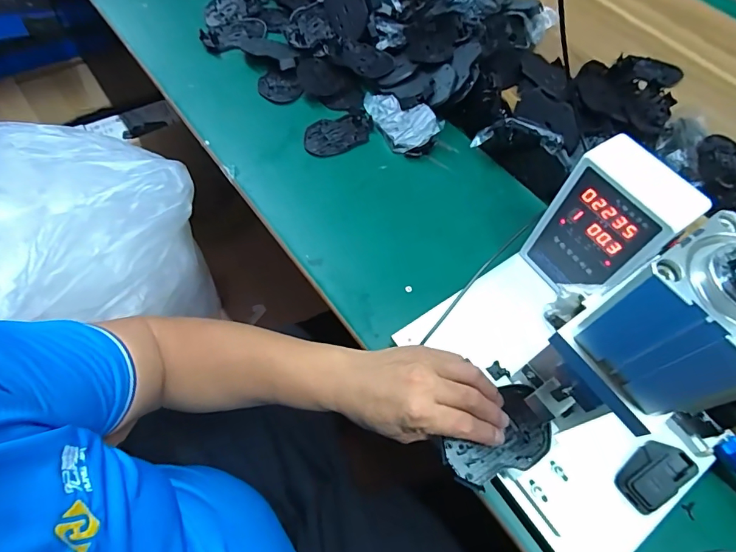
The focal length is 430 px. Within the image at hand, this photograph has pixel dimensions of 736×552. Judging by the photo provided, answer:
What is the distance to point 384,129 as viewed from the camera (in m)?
0.677

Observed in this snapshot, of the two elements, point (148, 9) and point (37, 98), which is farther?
point (37, 98)

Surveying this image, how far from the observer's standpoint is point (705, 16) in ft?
2.930

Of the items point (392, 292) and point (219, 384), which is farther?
point (392, 292)

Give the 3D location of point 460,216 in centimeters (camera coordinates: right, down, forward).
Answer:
(13.3, -8.6, 61.4)

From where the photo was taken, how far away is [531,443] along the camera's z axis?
403 mm

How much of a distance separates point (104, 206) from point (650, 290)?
31.83 inches

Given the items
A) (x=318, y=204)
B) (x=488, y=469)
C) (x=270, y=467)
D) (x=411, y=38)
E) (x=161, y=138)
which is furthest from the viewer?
(x=161, y=138)

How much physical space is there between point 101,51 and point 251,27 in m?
0.558

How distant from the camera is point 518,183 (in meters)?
0.635

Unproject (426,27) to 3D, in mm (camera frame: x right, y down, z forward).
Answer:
(105, -441, 761)

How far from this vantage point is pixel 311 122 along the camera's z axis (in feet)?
2.247

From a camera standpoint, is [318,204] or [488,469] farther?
[318,204]

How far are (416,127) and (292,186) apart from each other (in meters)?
0.210

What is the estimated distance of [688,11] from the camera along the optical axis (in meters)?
0.901

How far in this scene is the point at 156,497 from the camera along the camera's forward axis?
1.095 ft

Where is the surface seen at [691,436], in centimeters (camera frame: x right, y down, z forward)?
(33.4, 16.5, 43.7)

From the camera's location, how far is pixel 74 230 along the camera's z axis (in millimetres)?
729

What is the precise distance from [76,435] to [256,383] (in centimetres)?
16.0

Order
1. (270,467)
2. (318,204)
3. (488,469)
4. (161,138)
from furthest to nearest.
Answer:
(161,138) → (318,204) → (270,467) → (488,469)

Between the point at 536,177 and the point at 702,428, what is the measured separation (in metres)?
0.368

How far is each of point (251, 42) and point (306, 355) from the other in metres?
0.626

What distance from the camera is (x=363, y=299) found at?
1.797 ft
